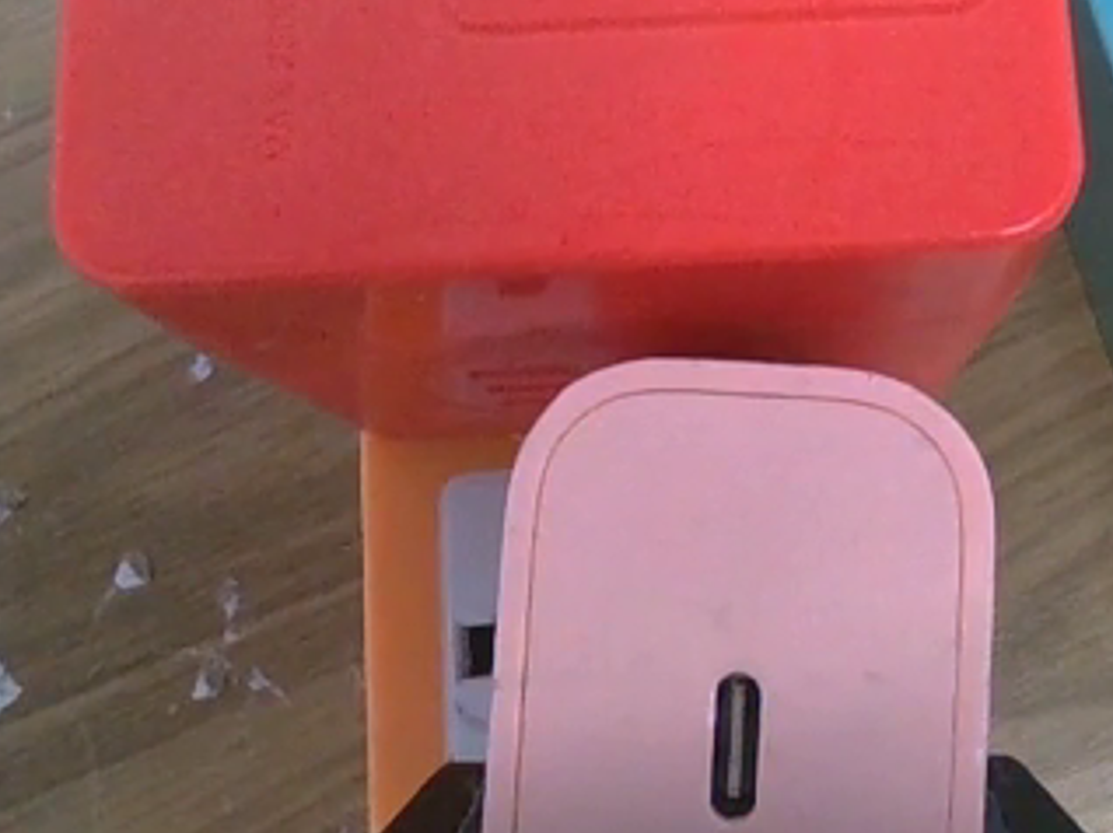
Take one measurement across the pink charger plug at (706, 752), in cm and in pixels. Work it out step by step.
Physical size ≈ 2.7 cm
Opposite edges: (492, 739), (981, 769)
Size in pixels = √((981 − 492)² + (769 − 739)²) = 490 px
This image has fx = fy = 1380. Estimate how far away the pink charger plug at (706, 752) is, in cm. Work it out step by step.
Depth = focal length × physical size / size in pixels = 1380 × 2.7 / 490 = 7.6 cm
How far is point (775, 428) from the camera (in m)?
0.078
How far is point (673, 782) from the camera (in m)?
0.076
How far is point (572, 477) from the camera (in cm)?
7.8
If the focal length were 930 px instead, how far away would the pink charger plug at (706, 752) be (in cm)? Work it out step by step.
Depth = focal length × physical size / size in pixels = 930 × 2.7 / 490 = 5.1 cm
